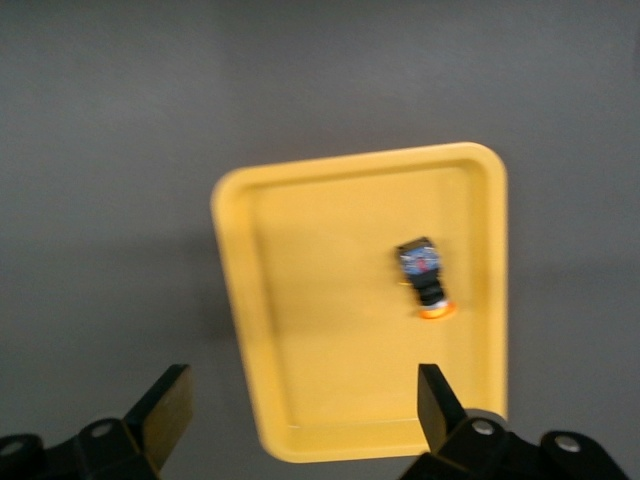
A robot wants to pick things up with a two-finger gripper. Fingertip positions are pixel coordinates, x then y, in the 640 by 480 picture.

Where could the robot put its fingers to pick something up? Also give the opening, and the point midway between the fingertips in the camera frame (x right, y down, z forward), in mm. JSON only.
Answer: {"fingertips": [[398, 286], [448, 269]], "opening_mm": 52, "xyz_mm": [102, 37, 392]}

